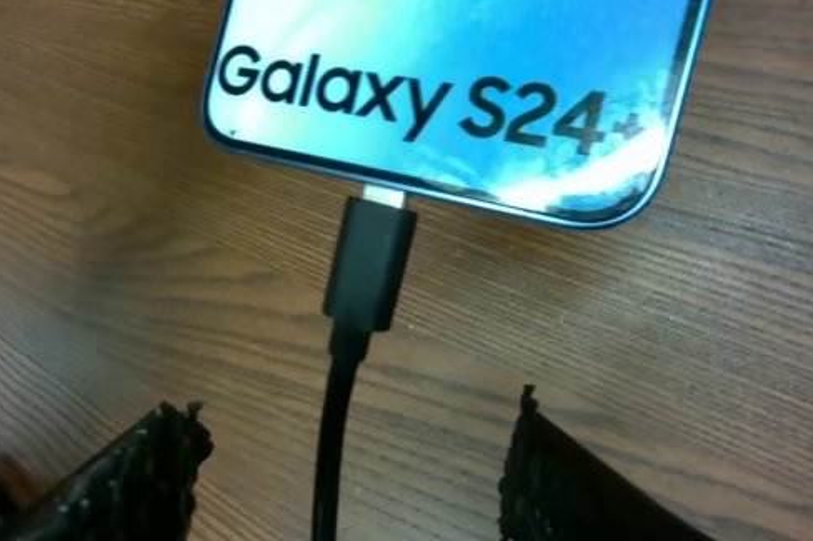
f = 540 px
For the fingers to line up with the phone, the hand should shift 1.7 cm to the right.
